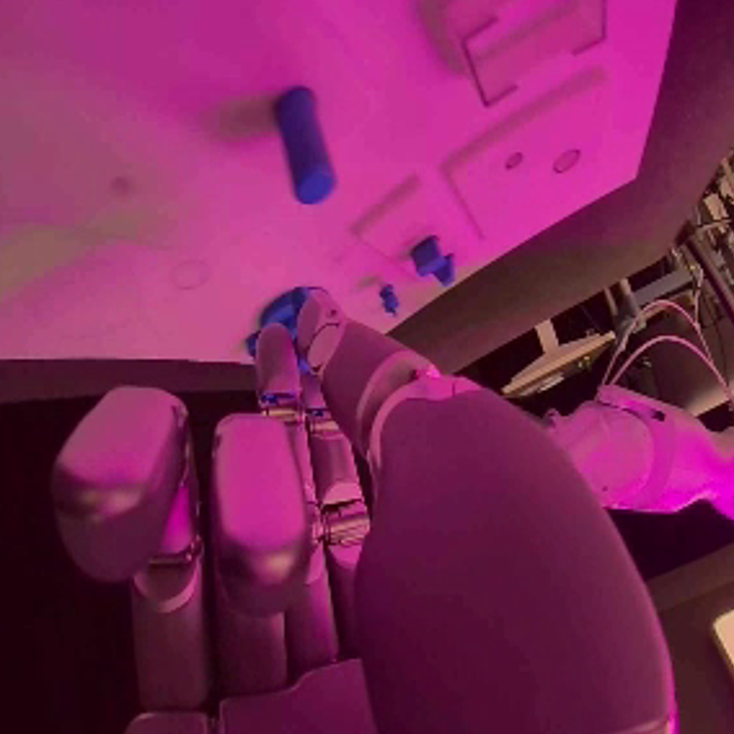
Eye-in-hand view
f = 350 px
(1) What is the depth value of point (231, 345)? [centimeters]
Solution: 28.2
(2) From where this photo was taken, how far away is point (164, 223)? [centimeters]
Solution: 15.6
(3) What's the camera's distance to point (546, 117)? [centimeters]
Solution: 17.7
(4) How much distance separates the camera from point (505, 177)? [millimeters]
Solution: 220
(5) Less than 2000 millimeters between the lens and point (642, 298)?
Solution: yes
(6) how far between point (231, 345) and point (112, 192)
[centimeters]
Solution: 16.4
